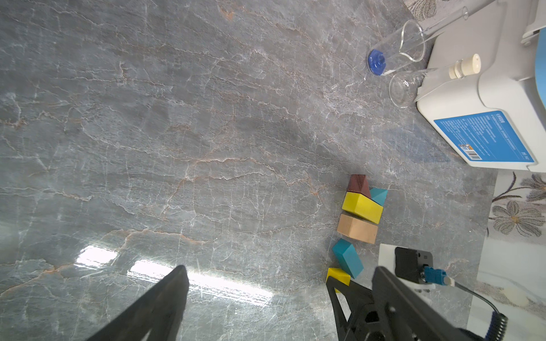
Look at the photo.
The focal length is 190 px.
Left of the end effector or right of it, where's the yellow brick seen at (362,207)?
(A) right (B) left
(A)
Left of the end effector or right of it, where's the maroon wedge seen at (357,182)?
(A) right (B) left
(A)
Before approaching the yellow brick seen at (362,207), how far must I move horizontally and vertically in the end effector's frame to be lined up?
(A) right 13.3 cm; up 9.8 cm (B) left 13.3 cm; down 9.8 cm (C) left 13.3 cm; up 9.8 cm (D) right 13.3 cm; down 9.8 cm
(D)
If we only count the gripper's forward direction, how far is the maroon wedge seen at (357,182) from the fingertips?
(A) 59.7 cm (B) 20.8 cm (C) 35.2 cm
(B)
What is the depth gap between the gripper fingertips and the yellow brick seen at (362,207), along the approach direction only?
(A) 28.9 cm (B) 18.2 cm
(B)
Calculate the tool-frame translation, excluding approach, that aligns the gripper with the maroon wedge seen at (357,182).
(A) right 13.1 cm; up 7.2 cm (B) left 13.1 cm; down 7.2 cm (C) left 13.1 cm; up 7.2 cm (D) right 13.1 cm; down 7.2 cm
(D)
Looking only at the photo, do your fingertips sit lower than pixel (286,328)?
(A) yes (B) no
(B)
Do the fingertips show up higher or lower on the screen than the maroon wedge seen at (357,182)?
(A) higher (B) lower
(B)
